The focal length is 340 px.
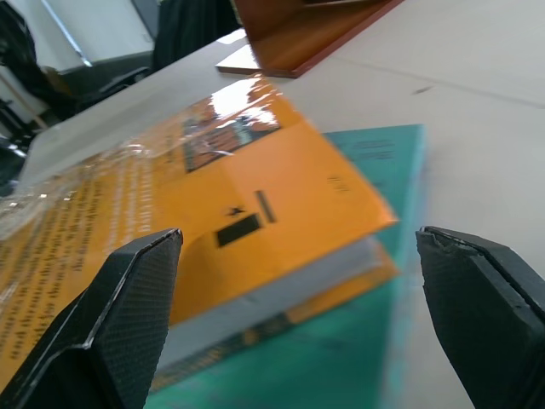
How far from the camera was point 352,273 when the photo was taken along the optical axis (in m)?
0.104

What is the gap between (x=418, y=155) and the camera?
5.10 inches

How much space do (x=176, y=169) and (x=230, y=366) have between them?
9.0 cm

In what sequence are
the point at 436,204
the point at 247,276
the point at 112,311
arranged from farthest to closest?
1. the point at 436,204
2. the point at 247,276
3. the point at 112,311

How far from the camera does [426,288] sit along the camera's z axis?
0.297 ft

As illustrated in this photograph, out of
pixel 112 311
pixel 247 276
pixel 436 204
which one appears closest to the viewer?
pixel 112 311

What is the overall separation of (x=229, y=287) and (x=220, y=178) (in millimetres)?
53

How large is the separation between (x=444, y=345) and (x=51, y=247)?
150 millimetres

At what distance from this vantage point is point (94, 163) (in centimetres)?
19.4

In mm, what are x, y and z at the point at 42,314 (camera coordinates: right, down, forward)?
(-77, 37, 112)

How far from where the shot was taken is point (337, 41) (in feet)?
1.077

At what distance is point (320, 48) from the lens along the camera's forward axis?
1.064ft

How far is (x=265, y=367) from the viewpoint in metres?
0.101

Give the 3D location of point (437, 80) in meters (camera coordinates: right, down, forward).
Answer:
(0.108, -0.080, 0.213)

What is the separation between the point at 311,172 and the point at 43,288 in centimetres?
10.7

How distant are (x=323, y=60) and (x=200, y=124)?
18.9 cm

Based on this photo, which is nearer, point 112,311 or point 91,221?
point 112,311

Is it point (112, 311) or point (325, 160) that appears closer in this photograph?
point (112, 311)

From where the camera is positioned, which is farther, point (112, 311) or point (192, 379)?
point (192, 379)

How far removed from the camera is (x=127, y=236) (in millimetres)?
123

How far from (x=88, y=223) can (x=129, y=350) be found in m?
0.096

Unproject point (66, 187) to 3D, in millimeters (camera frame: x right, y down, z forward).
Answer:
(-110, -9, 181)

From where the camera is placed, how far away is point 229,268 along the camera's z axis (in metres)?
0.104
